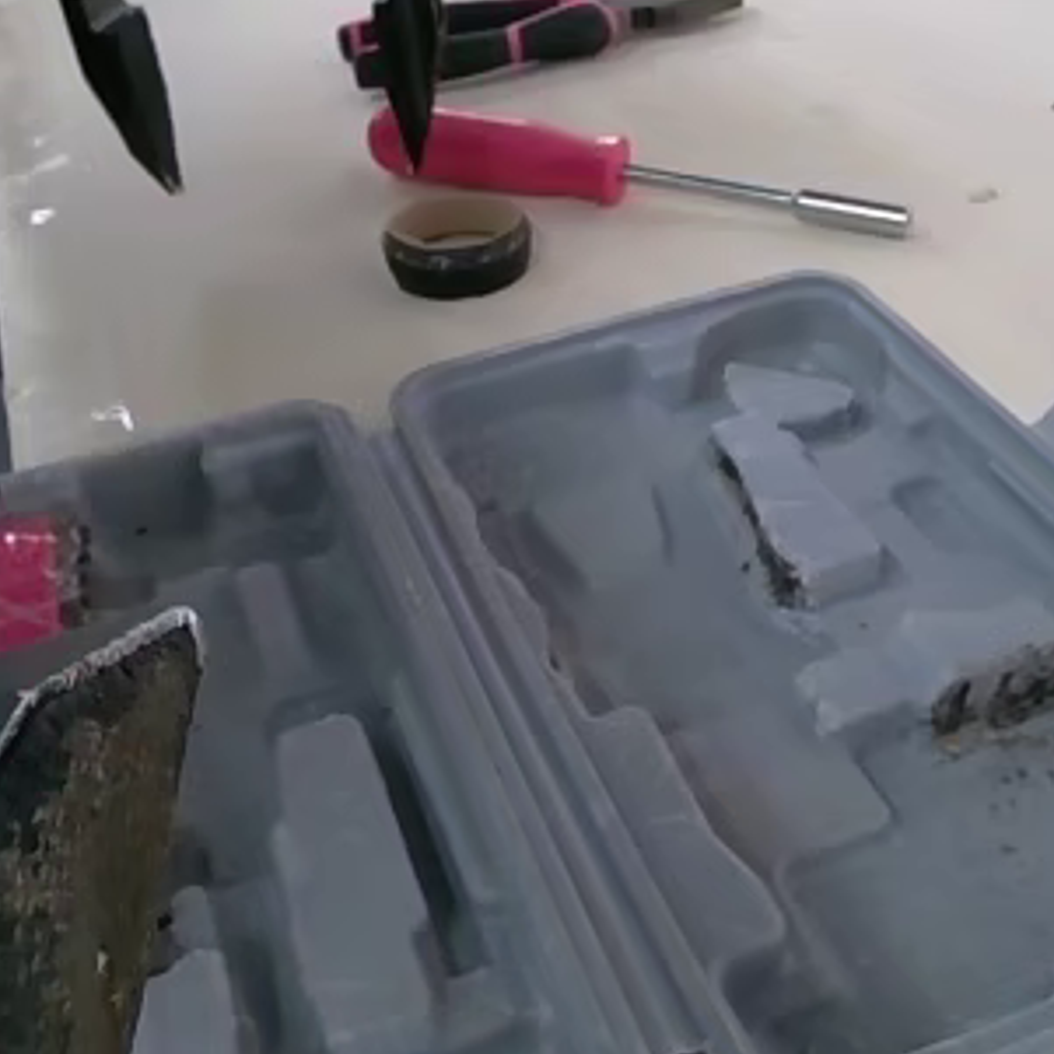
Prompt: Estimate the tape roll near <456, 243>'s real width, not how big it looks in the image. Give it in millimetres.
Response: 43 mm.

Prompt: In this picture, how far from the camera is the grey tool case? Give it in millimetres.
Response: 261 mm.

